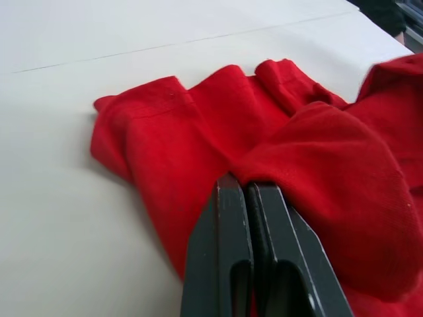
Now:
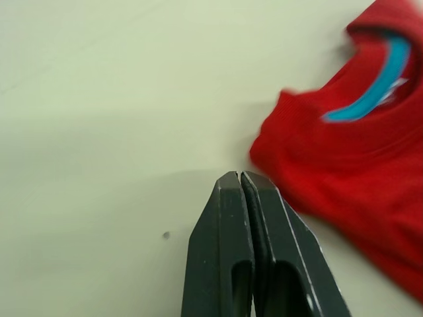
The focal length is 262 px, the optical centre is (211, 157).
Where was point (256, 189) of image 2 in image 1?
on the gripper
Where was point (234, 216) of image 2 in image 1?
on the gripper
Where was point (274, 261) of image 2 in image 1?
on the gripper
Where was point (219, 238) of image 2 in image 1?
on the gripper
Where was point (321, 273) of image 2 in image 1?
on the gripper
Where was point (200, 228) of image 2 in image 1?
on the gripper
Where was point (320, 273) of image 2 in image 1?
on the gripper
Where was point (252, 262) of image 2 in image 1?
on the gripper
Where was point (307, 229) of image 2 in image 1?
on the gripper
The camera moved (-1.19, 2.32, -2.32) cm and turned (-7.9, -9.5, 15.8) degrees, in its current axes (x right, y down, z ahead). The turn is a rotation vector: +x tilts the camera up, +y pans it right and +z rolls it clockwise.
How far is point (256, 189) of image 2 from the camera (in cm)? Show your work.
Same point in image 1: it moves with the camera, so can't triangulate
Depth by eye ≈ 7.2 cm
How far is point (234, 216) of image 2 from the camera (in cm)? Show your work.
Same point in image 1: it moves with the camera, so can't triangulate
Depth by eye ≈ 6.5 cm
